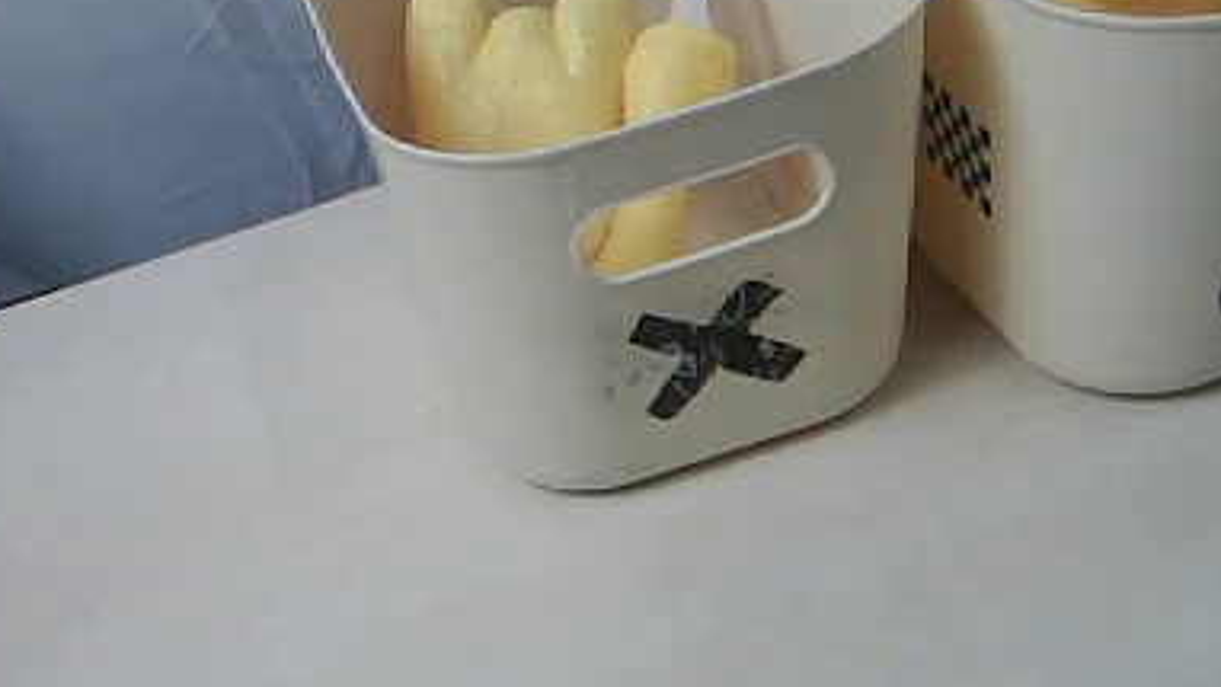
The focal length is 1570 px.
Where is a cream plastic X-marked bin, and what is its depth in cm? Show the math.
Pixel: (586, 378)
Opposite edges: (388, 182), (912, 182)
Apparent span = 912 − 388 = 524 px
Physical span ≈ 16.3 cm
Depth = focal length × physical span ÷ apparent span = 1570 × 16.3 ÷ 524 = 48.8 cm
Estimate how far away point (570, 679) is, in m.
0.49
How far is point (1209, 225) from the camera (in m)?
0.48
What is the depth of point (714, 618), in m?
0.50
